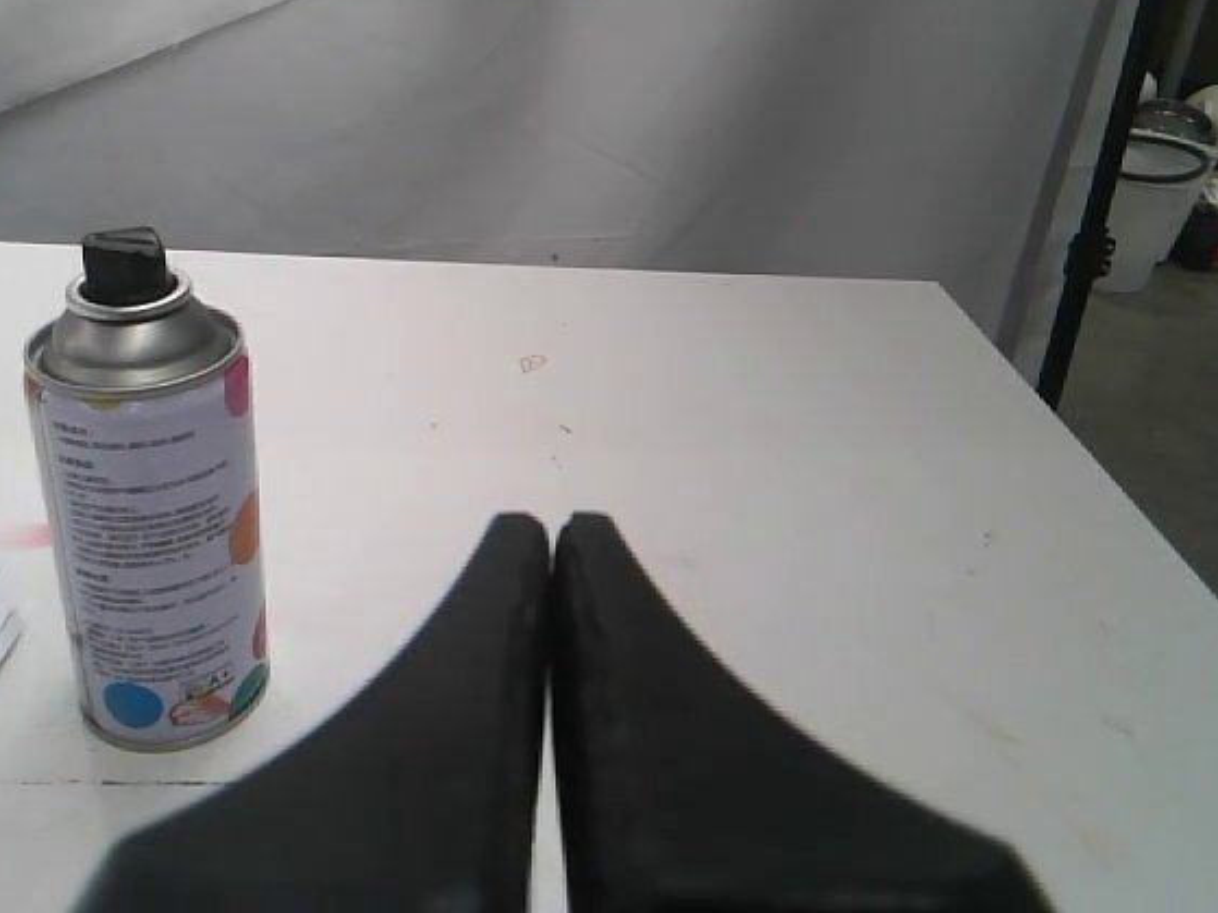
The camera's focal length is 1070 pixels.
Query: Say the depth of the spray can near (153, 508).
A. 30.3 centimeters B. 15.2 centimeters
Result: A. 30.3 centimeters
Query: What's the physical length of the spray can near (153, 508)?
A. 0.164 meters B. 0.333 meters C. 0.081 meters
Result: A. 0.164 meters
